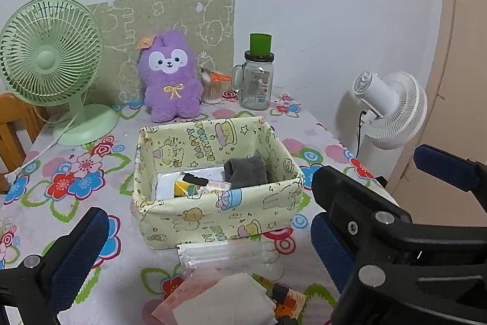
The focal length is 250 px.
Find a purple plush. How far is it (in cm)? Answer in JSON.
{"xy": [166, 65], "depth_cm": 54.0}
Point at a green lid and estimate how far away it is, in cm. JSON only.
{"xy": [260, 41], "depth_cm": 52.6}
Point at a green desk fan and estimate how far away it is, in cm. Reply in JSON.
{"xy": [50, 43], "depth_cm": 33.5}
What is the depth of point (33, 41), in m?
0.321
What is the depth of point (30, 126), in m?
0.574
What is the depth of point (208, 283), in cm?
25.1
